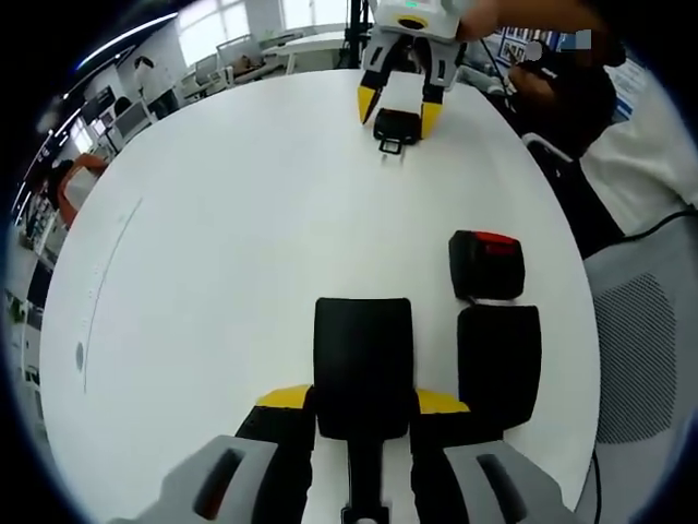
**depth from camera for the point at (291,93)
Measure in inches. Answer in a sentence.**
Measured from the camera, the point at (291,93) is 11.5 in away.

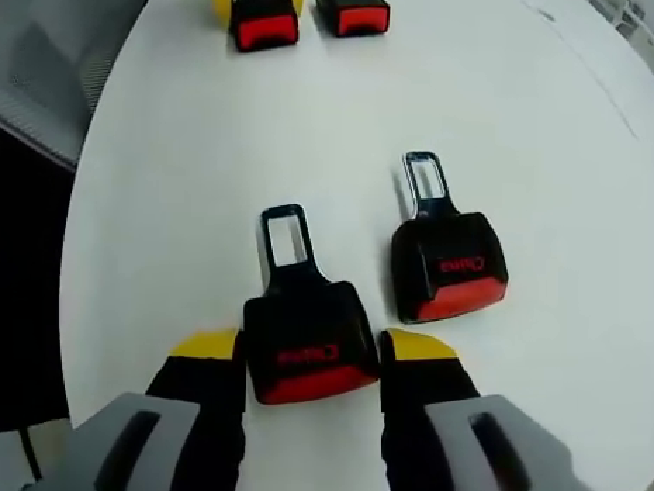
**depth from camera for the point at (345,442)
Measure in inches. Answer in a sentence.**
Measured from the camera, the point at (345,442) is 4.6 in away.

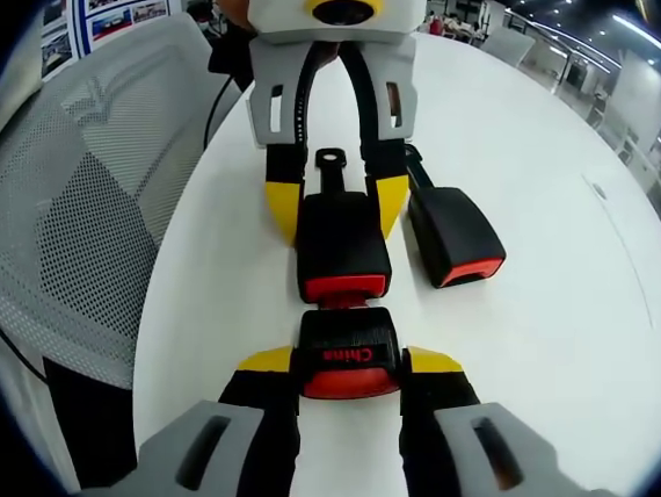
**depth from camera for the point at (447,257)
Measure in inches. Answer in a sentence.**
Measured from the camera, the point at (447,257) is 5.2 in away.

